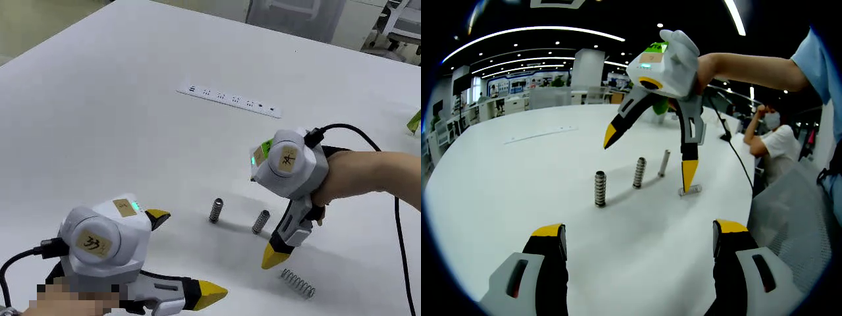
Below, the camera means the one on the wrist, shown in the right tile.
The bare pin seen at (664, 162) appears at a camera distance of 28.6 centimeters.
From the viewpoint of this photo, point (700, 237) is 17.0 centimeters away.
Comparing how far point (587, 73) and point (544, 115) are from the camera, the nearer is point (544, 115).
